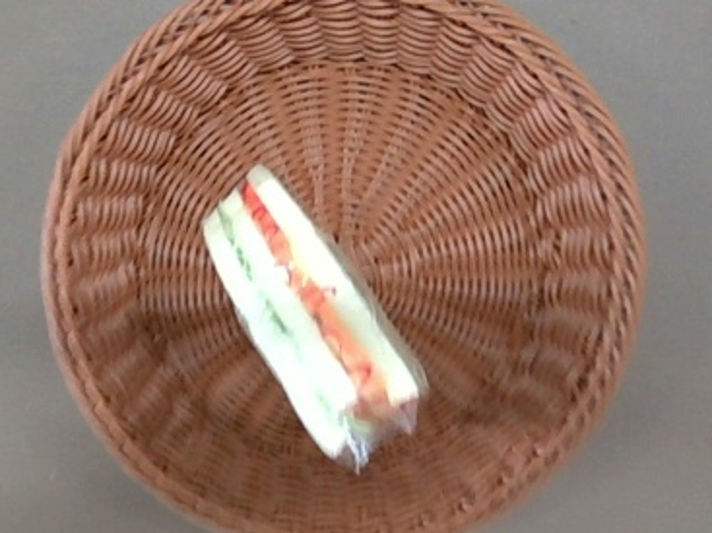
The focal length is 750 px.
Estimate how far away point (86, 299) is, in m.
0.381
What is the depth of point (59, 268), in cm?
36.6
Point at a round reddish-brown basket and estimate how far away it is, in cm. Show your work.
Location: (117, 154)
Edges: (43, 256), (645, 256)
Span in pixels = 645 - 43 = 602 px
True span ~ 29.0 cm
Distance from the camera = focal length * true span / span in pixels = 750 * 29.0 / 602 = 36.1 cm
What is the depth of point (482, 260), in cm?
40.9
